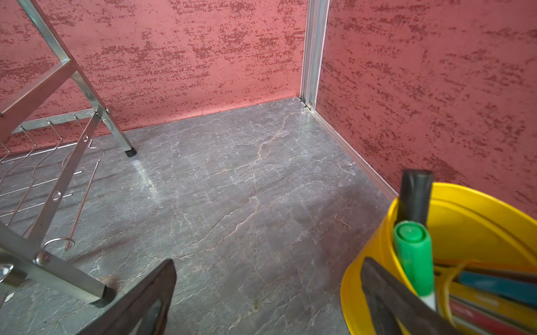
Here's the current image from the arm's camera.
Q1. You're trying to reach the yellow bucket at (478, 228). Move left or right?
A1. That's right.

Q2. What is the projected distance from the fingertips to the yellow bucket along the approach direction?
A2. 31mm.

